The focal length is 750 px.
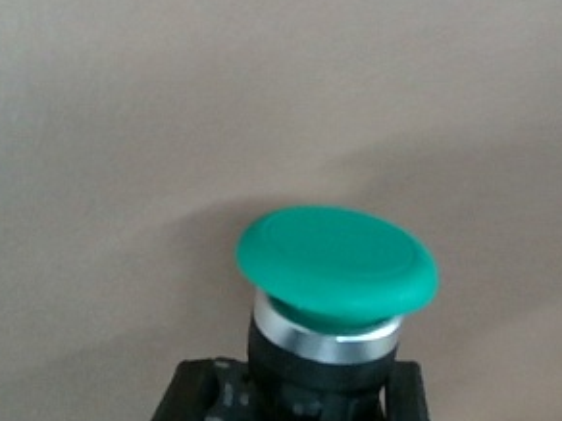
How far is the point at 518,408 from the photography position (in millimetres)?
216

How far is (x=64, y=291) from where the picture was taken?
198mm

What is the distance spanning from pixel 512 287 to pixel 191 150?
9.5 centimetres

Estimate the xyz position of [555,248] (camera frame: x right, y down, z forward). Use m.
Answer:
(0.075, 0.011, 0.201)

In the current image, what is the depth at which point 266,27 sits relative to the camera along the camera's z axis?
178 millimetres

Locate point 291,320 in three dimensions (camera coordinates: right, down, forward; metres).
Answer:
(0.002, 0.020, 0.143)

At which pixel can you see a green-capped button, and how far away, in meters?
[333,264], 0.148 meters

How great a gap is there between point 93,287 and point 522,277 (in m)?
0.11

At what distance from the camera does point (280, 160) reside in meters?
0.19

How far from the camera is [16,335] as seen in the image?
0.20 m

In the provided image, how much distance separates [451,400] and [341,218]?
0.08 meters

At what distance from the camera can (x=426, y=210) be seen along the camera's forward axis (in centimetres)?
19.6

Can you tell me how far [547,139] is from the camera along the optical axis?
19.1 centimetres

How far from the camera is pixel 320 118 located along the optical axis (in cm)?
18.6

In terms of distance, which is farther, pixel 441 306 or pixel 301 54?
pixel 441 306

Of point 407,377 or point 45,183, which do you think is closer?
point 407,377

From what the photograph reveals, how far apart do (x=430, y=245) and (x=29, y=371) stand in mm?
109

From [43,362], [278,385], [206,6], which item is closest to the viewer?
[278,385]
